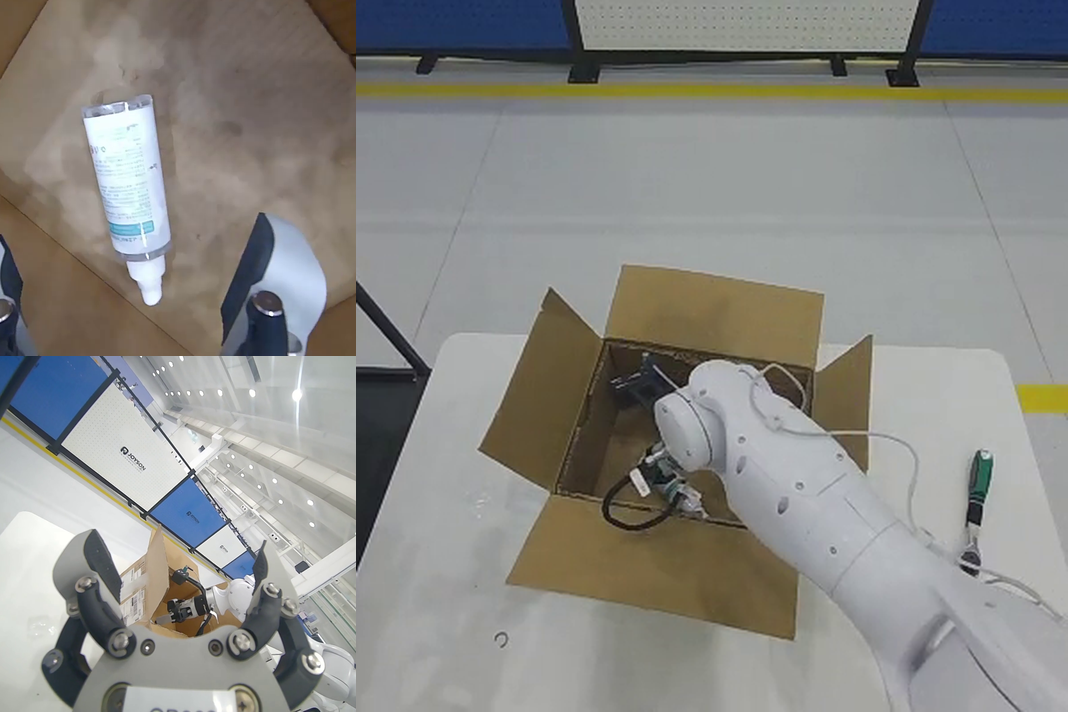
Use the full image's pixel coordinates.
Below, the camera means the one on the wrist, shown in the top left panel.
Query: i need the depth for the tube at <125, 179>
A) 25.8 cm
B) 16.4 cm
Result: B
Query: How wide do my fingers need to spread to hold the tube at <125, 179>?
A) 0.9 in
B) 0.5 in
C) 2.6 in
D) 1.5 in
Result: D
